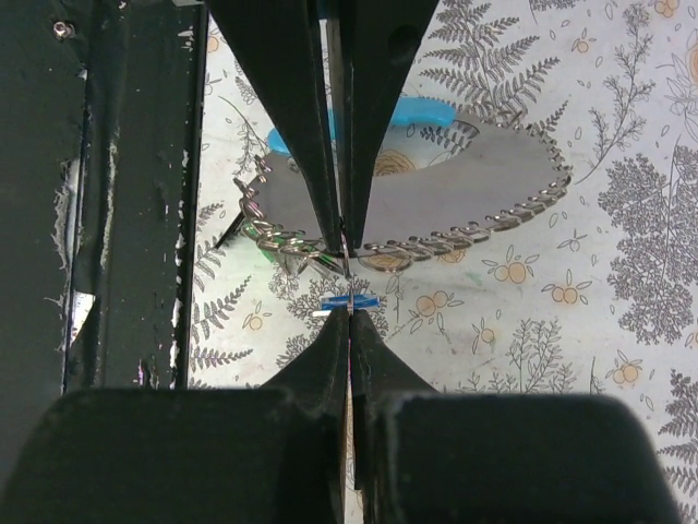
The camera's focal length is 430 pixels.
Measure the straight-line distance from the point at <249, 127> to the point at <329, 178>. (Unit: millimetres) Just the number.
157
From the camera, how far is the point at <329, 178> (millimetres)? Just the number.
124
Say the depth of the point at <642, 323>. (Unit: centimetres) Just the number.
26
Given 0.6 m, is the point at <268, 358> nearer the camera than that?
Yes.
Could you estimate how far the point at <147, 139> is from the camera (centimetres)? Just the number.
25
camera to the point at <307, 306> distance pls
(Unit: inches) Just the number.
10
